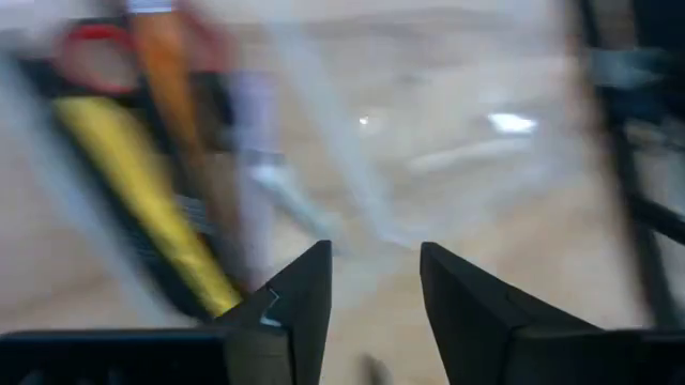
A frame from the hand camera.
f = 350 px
- closest to lens, the yellow pen located at (x=145, y=203) or the surface at (x=265, y=40): the yellow pen located at (x=145, y=203)
- the red scissors handle located at (x=96, y=43) z-depth: 16.0 centimeters
- camera-to-surface at (x=603, y=47) distance: 45.1 centimeters
- camera depth of the orange pen located at (x=177, y=107): 17.4 centimeters
